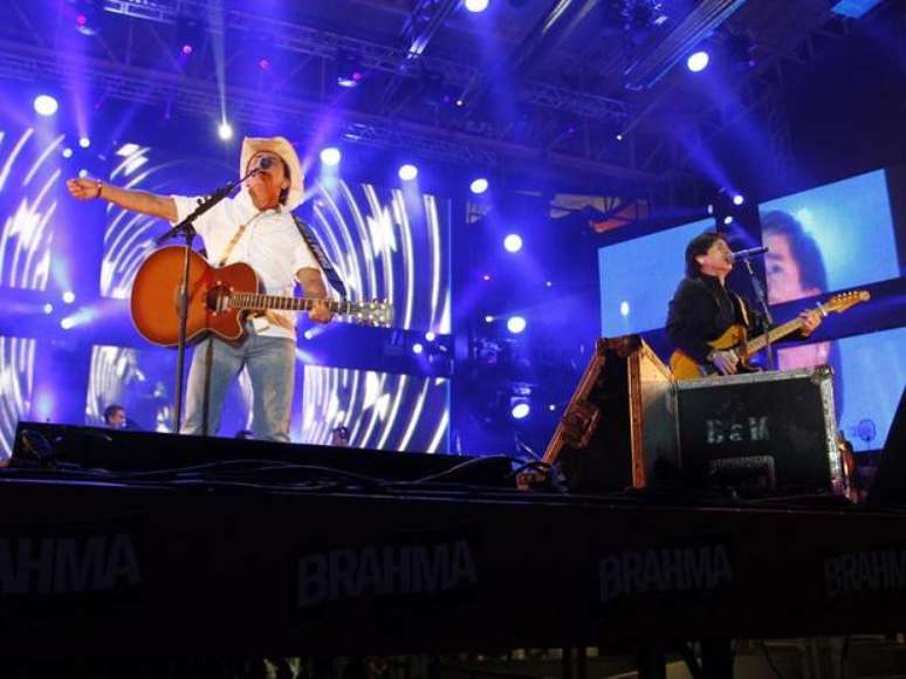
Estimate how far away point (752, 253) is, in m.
5.311
